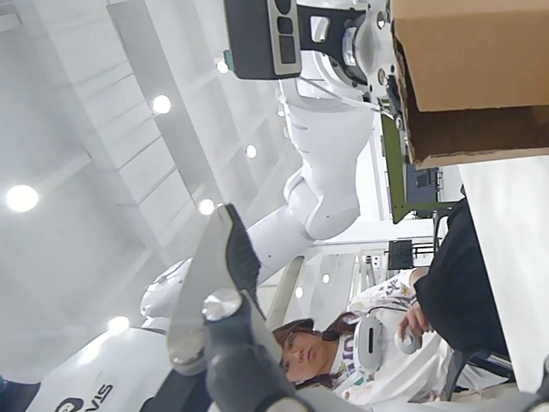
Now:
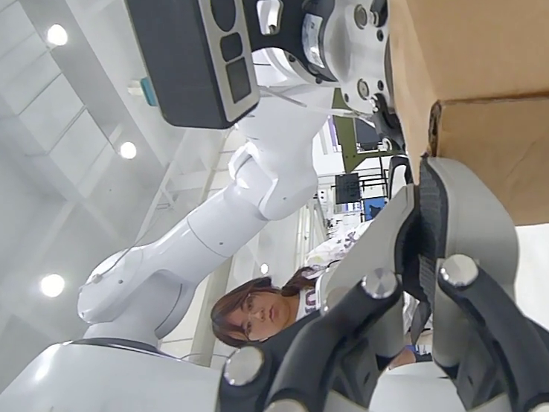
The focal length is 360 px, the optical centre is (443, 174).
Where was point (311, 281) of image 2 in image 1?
[351, 326]
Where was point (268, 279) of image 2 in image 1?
[310, 322]
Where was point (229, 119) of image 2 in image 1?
[277, 72]
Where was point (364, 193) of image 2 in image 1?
[417, 261]
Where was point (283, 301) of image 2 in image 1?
[322, 345]
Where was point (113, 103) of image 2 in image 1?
[200, 164]
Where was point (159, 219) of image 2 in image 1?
hidden
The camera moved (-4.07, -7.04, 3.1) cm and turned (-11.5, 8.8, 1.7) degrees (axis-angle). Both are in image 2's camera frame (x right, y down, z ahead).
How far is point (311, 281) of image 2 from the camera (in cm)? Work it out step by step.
In image 1: (351, 326)
Lens distortion: small
With the camera's turn undone = (351, 326) rotated by (11.5, -8.8, -1.7) degrees = (301, 255)
Shift in y = 255 − 281 = -26 px
Pixels from centre = 255 − 174 = 81 px
Depth = (focal length × move down − pixels from centre × move ahead) ÷ shift = (360 × (-7.04) − 81 × 3.1) ÷ (-26) = (-2534.4 − 251.1) ÷ (-26) = -2785.5 ÷ (-26) = 107.1 cm
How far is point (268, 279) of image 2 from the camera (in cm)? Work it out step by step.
In image 1: (310, 322)
Lens distortion: too large to triangulate
Depth by eye ≈ 108.9 cm
